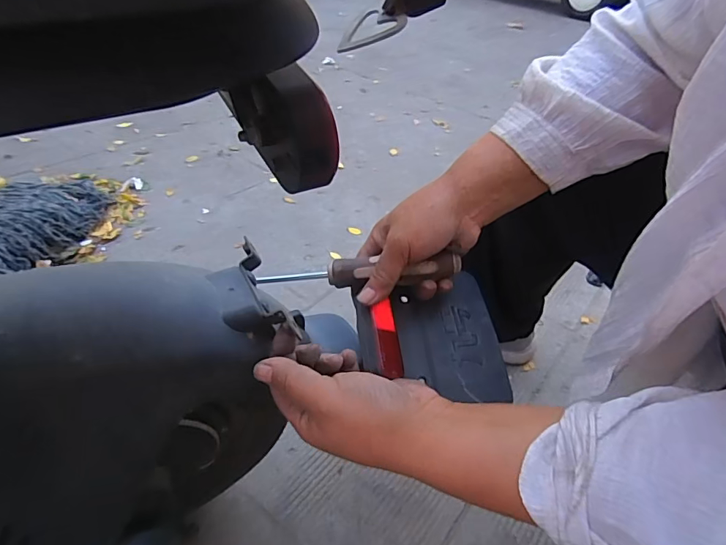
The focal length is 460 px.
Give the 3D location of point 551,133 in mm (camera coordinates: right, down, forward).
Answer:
(145, -107, 350)

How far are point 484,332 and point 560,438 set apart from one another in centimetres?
18.6

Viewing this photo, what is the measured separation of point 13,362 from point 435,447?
0.229 meters

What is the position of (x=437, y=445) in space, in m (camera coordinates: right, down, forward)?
(0.042, 0.098, 0.259)

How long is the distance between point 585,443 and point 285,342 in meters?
0.195

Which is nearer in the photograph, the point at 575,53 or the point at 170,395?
the point at 170,395

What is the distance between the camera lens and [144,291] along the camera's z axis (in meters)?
0.284

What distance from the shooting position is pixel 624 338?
338 millimetres

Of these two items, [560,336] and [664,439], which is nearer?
[664,439]

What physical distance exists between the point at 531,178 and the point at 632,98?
8.7cm

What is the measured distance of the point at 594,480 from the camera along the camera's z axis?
0.225m

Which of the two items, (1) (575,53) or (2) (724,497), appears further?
(1) (575,53)

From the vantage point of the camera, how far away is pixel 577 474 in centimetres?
22.8

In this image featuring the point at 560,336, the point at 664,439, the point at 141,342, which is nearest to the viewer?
the point at 664,439

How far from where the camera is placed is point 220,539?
52.3 cm

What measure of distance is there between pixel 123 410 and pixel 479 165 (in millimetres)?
305

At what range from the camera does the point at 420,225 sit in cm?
36.2

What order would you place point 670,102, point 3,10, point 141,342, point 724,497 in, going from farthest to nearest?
point 670,102 → point 141,342 → point 724,497 → point 3,10

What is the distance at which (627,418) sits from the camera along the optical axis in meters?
0.244

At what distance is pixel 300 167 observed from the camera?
18.4 centimetres

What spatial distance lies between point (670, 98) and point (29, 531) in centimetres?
51.2

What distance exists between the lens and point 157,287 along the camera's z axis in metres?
0.293

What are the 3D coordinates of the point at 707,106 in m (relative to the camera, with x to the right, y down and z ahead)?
(0.184, -0.088, 0.242)
